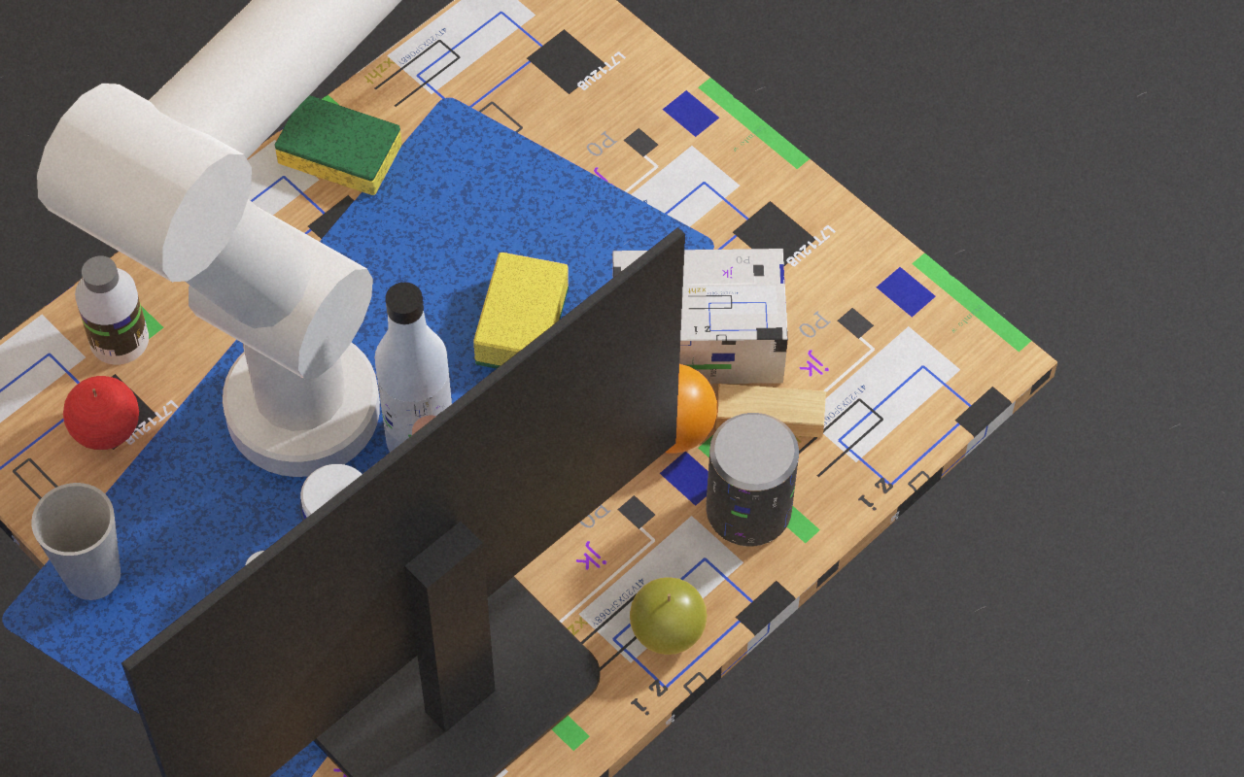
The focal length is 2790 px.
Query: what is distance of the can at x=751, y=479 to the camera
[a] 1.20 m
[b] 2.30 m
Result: b
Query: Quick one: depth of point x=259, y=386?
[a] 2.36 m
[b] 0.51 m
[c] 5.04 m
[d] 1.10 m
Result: a
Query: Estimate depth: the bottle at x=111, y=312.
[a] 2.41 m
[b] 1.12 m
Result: a
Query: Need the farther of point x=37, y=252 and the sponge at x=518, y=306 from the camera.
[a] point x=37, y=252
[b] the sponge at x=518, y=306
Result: a
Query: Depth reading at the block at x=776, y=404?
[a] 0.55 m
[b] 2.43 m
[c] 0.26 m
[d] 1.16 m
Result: b
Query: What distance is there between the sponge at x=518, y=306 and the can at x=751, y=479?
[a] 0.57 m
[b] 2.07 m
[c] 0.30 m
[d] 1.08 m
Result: c
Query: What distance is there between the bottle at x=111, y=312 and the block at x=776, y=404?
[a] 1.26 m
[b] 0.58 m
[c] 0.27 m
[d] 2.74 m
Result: b
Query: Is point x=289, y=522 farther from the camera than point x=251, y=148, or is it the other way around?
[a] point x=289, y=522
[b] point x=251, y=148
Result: a
